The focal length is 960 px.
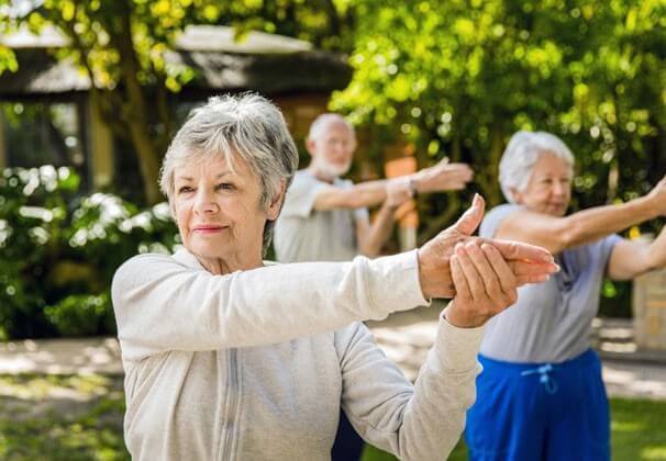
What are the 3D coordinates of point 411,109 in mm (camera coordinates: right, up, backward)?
(758, 1172, -9227)

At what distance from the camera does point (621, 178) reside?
1023 centimetres

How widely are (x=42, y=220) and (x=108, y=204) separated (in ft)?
2.18

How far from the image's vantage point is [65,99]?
11812 mm

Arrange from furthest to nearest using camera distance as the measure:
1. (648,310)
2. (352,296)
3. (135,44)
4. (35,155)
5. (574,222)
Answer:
1. (35,155)
2. (135,44)
3. (648,310)
4. (574,222)
5. (352,296)

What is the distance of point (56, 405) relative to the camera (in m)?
6.29

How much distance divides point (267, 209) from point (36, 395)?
5130mm

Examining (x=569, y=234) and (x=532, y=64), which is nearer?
(x=569, y=234)

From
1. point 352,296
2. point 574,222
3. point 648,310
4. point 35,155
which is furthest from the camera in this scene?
point 35,155

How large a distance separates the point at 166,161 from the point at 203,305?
0.41 meters

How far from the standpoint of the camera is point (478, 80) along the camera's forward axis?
8.36 m

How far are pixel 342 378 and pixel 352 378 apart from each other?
0.02m

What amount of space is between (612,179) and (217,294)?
29.7 feet

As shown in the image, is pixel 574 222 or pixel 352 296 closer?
pixel 352 296

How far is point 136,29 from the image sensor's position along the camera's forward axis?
383 inches

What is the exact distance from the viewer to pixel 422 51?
8.34 meters

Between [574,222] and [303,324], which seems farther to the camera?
[574,222]

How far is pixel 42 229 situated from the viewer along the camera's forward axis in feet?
30.8

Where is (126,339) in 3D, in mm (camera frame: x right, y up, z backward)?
(-385, -204, -1787)

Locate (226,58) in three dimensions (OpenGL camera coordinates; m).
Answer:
(-1.23, 1.99, -11.06)

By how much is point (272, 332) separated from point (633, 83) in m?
8.04

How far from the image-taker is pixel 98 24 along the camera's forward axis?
9.63m

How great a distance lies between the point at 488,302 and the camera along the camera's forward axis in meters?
1.58
